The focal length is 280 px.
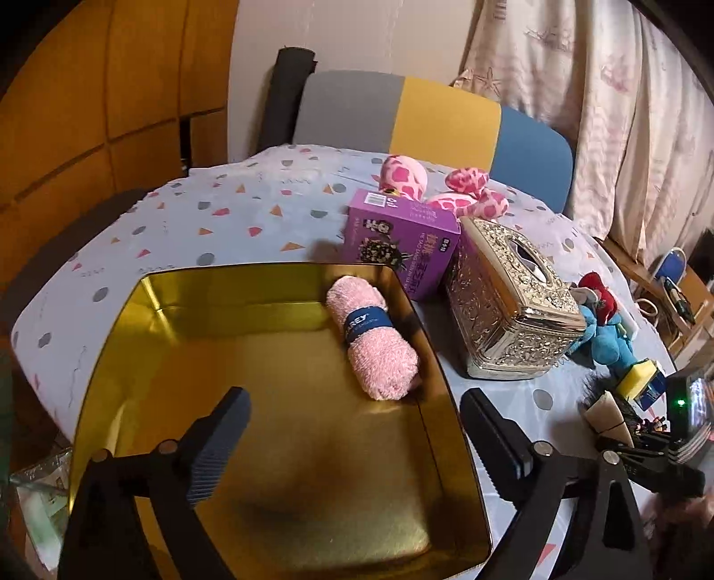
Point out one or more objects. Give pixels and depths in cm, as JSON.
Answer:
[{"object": "gold tin", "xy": [147, 339], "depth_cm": 22.8}, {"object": "purple box", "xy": [402, 241], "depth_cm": 27.4}, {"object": "tabletop", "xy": [188, 223], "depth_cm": 39.9}, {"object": "pink spotted plush", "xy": [469, 180], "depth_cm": 35.2}, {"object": "rolled pink towel", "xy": [373, 341], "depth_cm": 22.5}, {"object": "embossed silver tissue box", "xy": [509, 304], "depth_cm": 20.2}]

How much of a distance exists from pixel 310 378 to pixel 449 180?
1.146ft

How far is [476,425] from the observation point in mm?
87

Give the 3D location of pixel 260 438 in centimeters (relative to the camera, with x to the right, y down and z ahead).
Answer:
(-7.2, 9.8, 18.7)

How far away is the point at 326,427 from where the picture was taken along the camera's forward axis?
203mm

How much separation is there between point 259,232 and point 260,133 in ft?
2.993

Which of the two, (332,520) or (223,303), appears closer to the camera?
(332,520)

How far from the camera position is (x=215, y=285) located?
259 mm

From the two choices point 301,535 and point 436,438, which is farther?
point 436,438

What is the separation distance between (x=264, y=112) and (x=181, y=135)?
37.3cm

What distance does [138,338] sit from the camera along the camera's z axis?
21.4 cm

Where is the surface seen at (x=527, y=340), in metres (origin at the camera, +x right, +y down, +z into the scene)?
(0.152, 0.025, 0.207)

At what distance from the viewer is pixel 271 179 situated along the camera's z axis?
0.536m

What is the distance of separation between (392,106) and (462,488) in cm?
105.7

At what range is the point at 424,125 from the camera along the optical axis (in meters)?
0.781

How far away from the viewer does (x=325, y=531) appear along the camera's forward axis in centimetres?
14.4

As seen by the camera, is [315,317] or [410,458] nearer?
[410,458]

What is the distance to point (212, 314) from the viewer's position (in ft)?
0.877
